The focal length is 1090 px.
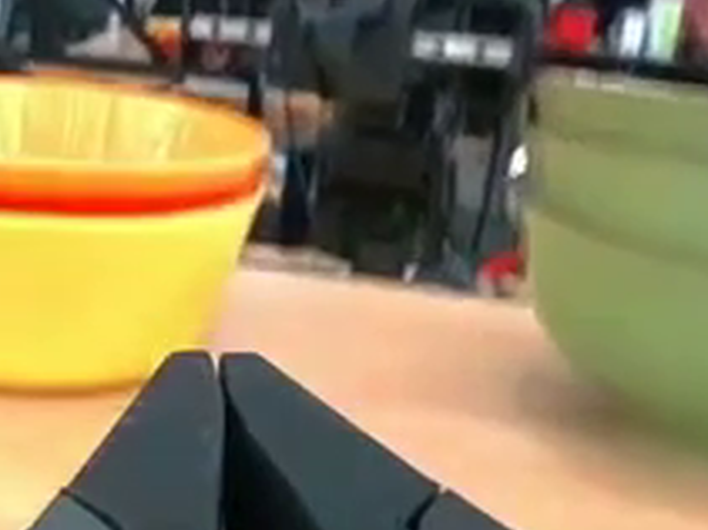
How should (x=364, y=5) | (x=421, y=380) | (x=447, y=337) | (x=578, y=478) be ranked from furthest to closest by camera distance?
(x=364, y=5), (x=447, y=337), (x=421, y=380), (x=578, y=478)

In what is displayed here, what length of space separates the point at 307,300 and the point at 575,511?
0.412ft

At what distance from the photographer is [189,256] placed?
0.837ft

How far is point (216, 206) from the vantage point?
25.8cm

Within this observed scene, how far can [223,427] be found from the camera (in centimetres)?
8.8

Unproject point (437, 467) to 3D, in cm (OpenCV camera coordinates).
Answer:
(1.7, 4.5, 25.3)

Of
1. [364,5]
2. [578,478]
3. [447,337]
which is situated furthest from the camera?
[364,5]

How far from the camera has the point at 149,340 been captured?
0.847 feet

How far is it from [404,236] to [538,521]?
0.526 meters

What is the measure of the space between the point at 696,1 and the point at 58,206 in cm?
434.4

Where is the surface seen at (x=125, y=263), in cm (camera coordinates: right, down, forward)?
(-5.1, 0.0, 24.1)

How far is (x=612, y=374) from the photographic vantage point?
26.5 cm

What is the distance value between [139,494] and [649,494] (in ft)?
0.669

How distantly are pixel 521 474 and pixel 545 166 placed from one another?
69 mm

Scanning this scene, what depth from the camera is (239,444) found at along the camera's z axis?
8.9cm

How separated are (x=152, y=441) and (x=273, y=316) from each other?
24.7 centimetres

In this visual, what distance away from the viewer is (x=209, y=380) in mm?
97

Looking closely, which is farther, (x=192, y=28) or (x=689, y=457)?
(x=192, y=28)

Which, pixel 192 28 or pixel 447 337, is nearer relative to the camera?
pixel 447 337

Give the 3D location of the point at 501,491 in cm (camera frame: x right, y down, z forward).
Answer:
(3.0, 4.9, 24.8)

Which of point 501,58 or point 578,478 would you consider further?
point 501,58

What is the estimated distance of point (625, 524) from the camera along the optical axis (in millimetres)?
243

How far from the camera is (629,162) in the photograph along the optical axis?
0.779 ft
